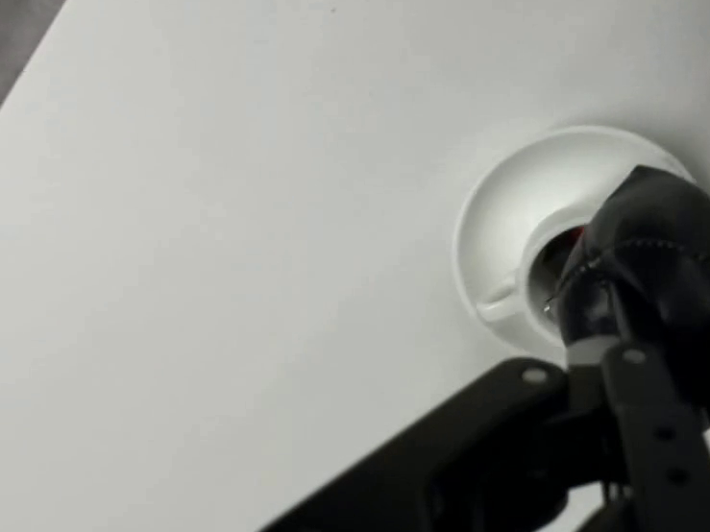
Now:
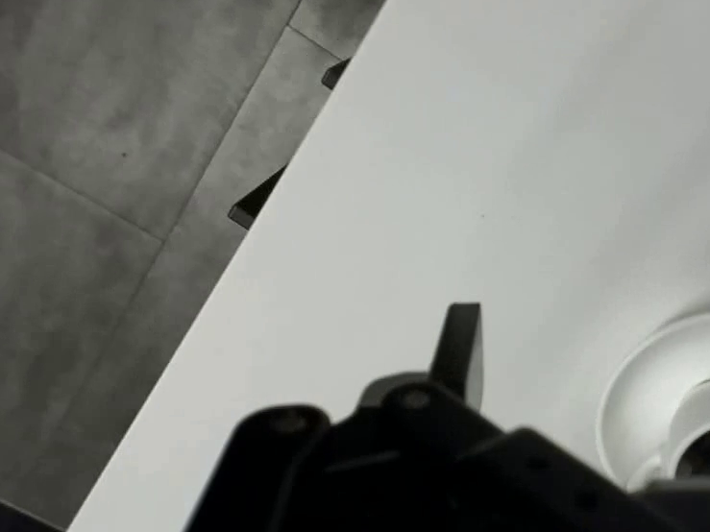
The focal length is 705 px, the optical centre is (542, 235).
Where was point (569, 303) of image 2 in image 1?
[421, 123]
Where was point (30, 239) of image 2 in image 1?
out of view
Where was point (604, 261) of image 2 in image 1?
[460, 75]
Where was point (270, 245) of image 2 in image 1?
[78, 29]
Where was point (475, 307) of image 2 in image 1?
on the gripper
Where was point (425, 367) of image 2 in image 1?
[261, 190]
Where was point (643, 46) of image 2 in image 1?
out of view
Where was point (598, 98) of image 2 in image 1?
out of view
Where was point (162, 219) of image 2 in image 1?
hidden
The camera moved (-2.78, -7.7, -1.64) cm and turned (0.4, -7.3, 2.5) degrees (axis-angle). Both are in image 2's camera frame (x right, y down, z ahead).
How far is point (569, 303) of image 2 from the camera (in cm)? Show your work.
In image 1: (421, 123)
Lens distortion: small
With the camera's turn undone = (421, 123) rotated by (-0.4, 7.3, -2.5) degrees = (507, 133)
Parallax in y = 133 - 303 = -170 px
Pixels from centre = 133 - 235 = -102 px
Depth = (focal length · move down - pixels from centre · move ahead) / parallax = (705 · (-7.7) - (-102) · (-1.64)) / (-170) = (-5428.5 - 167.28) / (-170) = -5595.78 / (-170) = 32.9 cm
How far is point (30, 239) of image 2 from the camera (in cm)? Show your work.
In image 1: out of view, so can't triangulate
Depth by eye ≈ 129.0 cm
